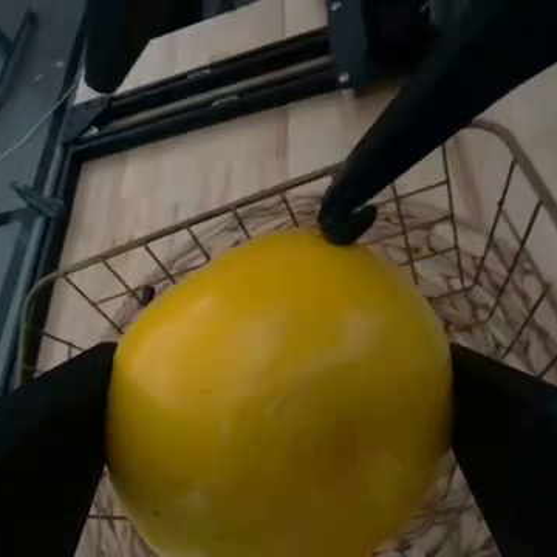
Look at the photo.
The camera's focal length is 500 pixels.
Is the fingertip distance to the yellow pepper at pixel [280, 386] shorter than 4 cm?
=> yes
